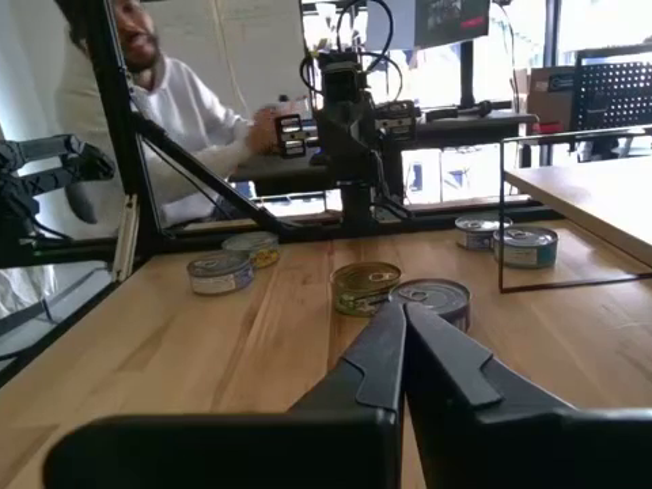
1. Distance of the surface at (x=8, y=336) from the lens?
[A] 223.7 cm [B] 1135.9 cm [C] 384.5 cm [D] 660.9 cm
[A] 223.7 cm
2. What depth does the camera see the surface at (x=112, y=329) at?
[A] 25.6 cm [B] 53.8 cm
[B] 53.8 cm
3. What's the camera depth reading for the surface at (x=184, y=25)?
[A] 113.2 cm [B] 401.7 cm [C] 756.9 cm [D] 213.2 cm
[D] 213.2 cm
